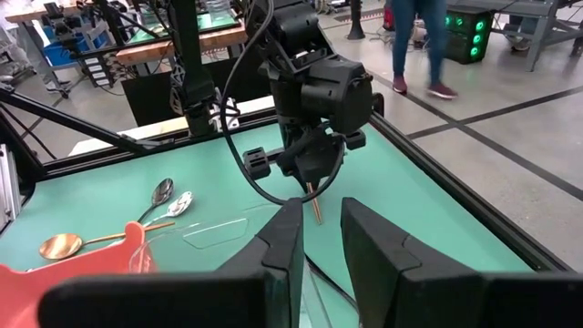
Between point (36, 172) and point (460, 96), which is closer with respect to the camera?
point (36, 172)

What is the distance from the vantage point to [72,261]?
0.379 metres

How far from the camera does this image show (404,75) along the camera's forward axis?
3.085 meters

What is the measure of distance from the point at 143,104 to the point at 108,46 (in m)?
0.421

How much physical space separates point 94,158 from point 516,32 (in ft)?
12.128

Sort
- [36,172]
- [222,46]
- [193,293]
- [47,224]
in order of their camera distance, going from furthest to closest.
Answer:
[222,46], [36,172], [47,224], [193,293]

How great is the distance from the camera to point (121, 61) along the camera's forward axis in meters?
1.725

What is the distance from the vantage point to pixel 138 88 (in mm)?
1766

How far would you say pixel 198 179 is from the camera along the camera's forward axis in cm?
56.8

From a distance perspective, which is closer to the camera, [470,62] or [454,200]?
[454,200]

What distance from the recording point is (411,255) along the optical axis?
0.213 feet

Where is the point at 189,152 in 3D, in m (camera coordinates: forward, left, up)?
(0.654, 0.224, 0.022)

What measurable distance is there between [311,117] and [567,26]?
3.749 metres

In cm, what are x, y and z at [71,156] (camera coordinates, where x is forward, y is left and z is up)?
(68.3, 50.9, 1.5)

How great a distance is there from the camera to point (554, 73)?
8.704 ft

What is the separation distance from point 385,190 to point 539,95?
272.9cm

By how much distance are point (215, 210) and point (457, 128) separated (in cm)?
216.0

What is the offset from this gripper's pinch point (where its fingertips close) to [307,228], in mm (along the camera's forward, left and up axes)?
(323, -14, -77)

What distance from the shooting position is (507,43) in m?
3.355

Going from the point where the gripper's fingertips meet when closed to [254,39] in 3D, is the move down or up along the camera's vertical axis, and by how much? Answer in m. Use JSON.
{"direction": "up", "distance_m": 0.156}

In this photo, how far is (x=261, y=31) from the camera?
32.5cm

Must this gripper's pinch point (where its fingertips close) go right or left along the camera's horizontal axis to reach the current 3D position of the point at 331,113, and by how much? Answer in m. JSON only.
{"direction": "right", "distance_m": 0.034}

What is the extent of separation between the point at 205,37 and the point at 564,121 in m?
2.473

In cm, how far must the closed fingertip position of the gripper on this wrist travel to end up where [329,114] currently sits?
23.3

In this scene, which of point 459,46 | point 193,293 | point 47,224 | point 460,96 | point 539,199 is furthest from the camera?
point 459,46

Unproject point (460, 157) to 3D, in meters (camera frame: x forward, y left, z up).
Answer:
(1.880, -1.086, 0.034)

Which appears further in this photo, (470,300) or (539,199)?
(539,199)
